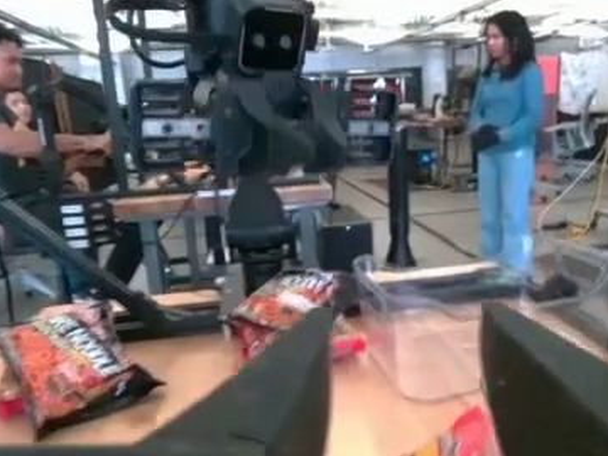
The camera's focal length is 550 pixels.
camera to the table seen at (372, 411) distance pls
Answer: 0.50 meters
Out of point (267, 316) and point (58, 31), which one is the farther away?
Answer: Point (58, 31)
In this image, which is closer: point (564, 169) or point (274, 78)?
Answer: Point (274, 78)
Which lies at a shorter distance from the camera: point (522, 83) or point (363, 9)?
Answer: Point (522, 83)
Is point (502, 90) in excess of 3.9 meters from the lens? (yes/no)
Answer: No
Estimate how far point (267, 316) lies from the table seen at (372, 411) in the physical scene.
Answer: 0.17 meters
